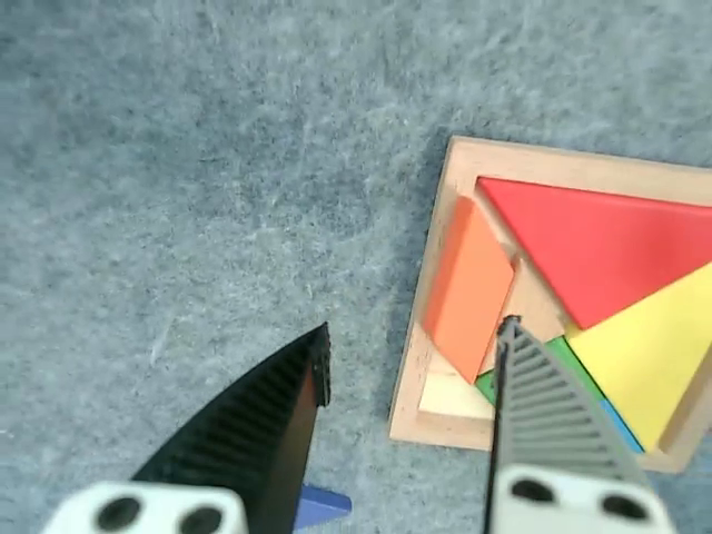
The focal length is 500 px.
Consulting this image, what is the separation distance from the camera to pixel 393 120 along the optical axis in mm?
152

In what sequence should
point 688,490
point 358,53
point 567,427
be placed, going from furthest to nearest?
point 688,490 > point 358,53 > point 567,427

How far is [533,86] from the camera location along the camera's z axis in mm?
146

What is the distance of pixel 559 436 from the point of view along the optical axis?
8.6cm

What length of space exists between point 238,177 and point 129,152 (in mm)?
34

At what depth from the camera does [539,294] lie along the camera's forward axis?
0.17 m

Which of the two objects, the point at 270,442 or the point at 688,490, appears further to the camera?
the point at 688,490

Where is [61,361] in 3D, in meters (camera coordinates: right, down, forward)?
(-0.116, 0.037, 0.199)

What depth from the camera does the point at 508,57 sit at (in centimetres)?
14.3

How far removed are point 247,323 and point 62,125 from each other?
0.288ft

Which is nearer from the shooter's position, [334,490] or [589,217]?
[589,217]

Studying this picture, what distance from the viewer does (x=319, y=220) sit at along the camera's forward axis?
0.17 m

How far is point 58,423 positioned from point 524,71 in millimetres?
226

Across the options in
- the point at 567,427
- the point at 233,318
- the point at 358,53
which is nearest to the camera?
the point at 567,427

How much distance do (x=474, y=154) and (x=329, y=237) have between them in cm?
5.4

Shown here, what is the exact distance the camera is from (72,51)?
0.478ft

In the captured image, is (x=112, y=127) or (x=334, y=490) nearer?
(x=112, y=127)

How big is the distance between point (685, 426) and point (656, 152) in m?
0.11

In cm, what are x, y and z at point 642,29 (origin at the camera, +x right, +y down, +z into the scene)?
(7.9, -6.6, 13.8)

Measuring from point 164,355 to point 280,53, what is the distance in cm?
12.1

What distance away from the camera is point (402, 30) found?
0.461 ft

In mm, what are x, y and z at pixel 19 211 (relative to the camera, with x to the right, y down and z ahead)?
(-114, -19, 170)

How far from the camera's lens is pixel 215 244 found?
0.17m
